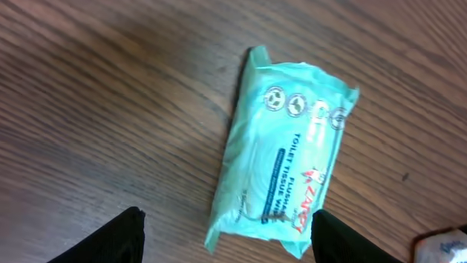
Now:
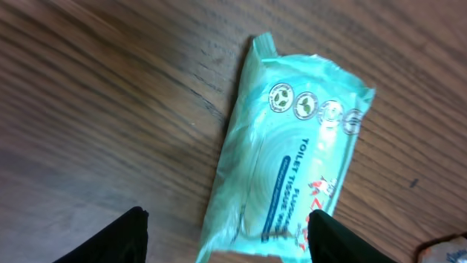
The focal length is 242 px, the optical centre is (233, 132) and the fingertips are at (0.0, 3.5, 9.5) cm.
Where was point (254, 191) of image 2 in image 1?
[254, 178]
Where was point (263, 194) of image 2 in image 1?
[262, 181]
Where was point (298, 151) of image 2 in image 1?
[292, 144]
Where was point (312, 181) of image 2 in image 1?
[305, 171]
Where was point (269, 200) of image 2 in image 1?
[267, 187]
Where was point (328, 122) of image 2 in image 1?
[317, 119]
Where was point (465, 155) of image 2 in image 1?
[454, 151]
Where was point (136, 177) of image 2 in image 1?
[155, 168]
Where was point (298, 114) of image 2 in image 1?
[290, 112]
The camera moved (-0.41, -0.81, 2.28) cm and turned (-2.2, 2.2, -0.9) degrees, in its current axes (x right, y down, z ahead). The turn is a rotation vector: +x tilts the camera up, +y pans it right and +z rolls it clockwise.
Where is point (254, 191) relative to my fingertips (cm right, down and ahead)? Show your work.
In image 1: (254, 178)
Lens distortion: small
Corrected for the turn = (254, 178) rotated by (2.2, -2.2, 0.9) degrees = (244, 169)
Disparity in y = 169 - 191 = -22 px
Pixels from centre = 169 - 132 = 37 px
Depth = (focal length * move down - pixels from centre * move ahead) / disparity = (242 * (-0.81) - 37 * 2.28) / (-22) = (-196.02 - 84.36) / (-22) = -280.38 / (-22) = 12.7 cm
Right of the camera = (x - centre x) * depth / focal length = (254 - 233) * 12.7 / 242 = 1.1 cm
Down from the camera = (y - centre y) * depth / focal length = (191 - 132) * 12.7 / 242 = 3.1 cm
From the fingertips = (right, down, depth) - fingertips = (1.1, 3.1, 12.7) - (0.0, 3.5, 9.5) = (1.1, -0.4, 3.2) cm
Between the fingers? no
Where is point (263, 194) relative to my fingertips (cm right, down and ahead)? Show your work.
In image 1: (262, 181)
Lens distortion: small
Corrected for the turn = (262, 181) rotated by (2.2, -2.2, 0.9) degrees = (252, 172)
Disparity in y = 172 - 194 = -22 px
Pixels from centre = 172 - 132 = 40 px
Depth = (focal length * move down - pixels from centre * move ahead) / disparity = (242 * (-0.81) - 40 * 2.28) / (-22) = (-196.02 - 91.2) / (-22) = -287.22 / (-22) = 13.1 cm
Right of the camera = (x - centre x) * depth / focal length = (263 - 233) * 13.1 / 242 = 1.6 cm
Down from the camera = (y - centre y) * depth / focal length = (194 - 132) * 13.1 / 242 = 3.4 cm
From the fingertips = (right, down, depth) - fingertips = (1.6, 3.4, 13.1) - (0.0, 3.5, 9.5) = (1.6, -0.1, 3.6) cm
Between the fingers? no
